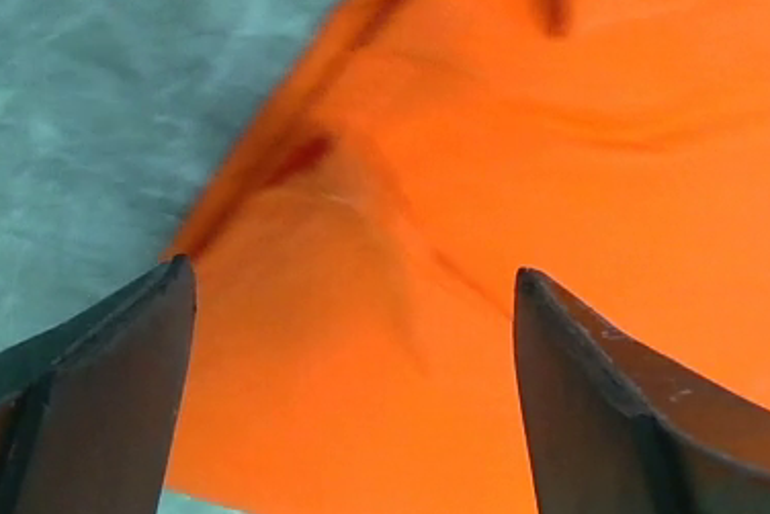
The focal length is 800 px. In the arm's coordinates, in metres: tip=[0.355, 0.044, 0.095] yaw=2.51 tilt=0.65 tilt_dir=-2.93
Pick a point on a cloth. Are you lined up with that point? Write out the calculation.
Cloth: at (762, 146)
Spot straight below the gripper: (221, 136)
Error right in the image ~ 0.217 m
Error up in the image ~ -0.036 m
Image right, in the arm's axes = (cos(yaw), sin(yaw)) = (cos(2.51), sin(2.51)) = (-0.807, 0.590)
Image up, in the arm's axes = (-sin(yaw), cos(yaw)) = (-0.590, -0.807)
Move = error right * image right + error up * image up = 0.217 * (-0.807, 0.590) + (-0.036) * (-0.590, -0.807) = (-0.154, 0.157) m
New position = tip + move = (0.355, 0.044) + (-0.154, 0.157) = (0.201, 0.201) m
Length of the move = sqrt((-0.154)**2 + 0.157**2) = 0.220 m
Lined up (within 0.02 m)? 0.220 >= 0.02, so no
